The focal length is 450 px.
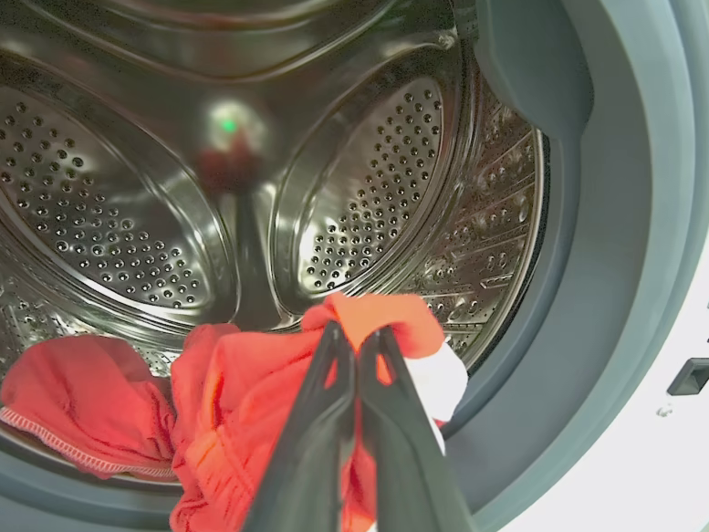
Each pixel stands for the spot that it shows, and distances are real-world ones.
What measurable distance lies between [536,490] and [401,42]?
1.104 feet

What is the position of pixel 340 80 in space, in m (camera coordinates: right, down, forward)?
(-0.012, -0.163, 0.387)

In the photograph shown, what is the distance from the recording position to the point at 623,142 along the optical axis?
141mm

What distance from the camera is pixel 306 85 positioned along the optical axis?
1.262 ft

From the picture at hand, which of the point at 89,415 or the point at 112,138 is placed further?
the point at 112,138

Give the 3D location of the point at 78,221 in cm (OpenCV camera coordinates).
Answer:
(-26.0, -4.2, 42.4)

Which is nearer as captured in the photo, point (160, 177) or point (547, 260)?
point (547, 260)

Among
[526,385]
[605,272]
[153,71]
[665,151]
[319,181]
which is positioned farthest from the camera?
[319,181]

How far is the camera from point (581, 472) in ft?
0.730

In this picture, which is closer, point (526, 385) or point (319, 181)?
point (526, 385)

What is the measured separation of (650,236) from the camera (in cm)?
14.9

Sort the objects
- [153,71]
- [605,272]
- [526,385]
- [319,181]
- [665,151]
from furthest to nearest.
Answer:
[319,181] → [153,71] → [526,385] → [605,272] → [665,151]

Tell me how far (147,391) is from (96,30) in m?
0.284

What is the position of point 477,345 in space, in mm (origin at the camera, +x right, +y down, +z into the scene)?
(73, 47, 264)

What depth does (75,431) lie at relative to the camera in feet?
0.715

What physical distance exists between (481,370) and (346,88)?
272 millimetres

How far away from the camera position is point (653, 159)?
5.19 inches

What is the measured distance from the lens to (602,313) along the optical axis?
0.182 metres

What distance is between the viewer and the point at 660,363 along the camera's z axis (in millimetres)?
193

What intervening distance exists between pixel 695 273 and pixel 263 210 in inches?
14.68

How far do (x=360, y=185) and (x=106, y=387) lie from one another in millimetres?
314

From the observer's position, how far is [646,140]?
0.426ft

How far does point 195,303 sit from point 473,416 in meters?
0.348
